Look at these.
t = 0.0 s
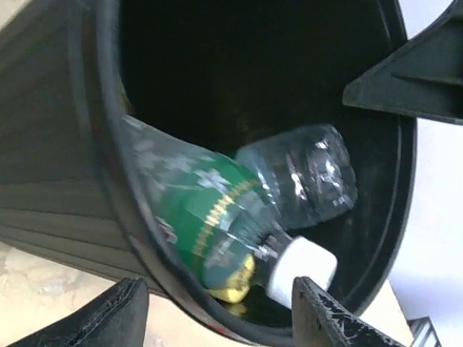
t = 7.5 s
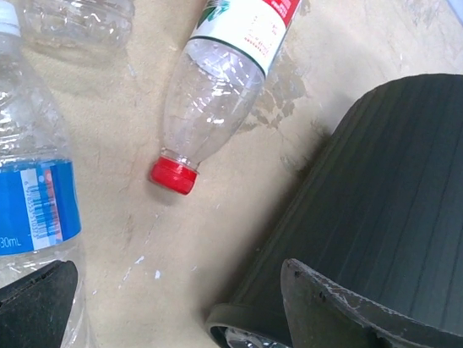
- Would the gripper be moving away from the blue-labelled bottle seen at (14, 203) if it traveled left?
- Nope
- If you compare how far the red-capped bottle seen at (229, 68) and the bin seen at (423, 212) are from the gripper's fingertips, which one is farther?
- The bin
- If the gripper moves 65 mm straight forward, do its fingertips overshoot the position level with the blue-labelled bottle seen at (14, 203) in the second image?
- Yep
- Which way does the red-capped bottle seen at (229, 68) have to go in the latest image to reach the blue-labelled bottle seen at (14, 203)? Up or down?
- Down
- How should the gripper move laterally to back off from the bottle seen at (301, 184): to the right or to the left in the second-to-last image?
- Left
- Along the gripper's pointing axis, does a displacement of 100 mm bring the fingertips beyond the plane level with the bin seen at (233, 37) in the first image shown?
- Nope
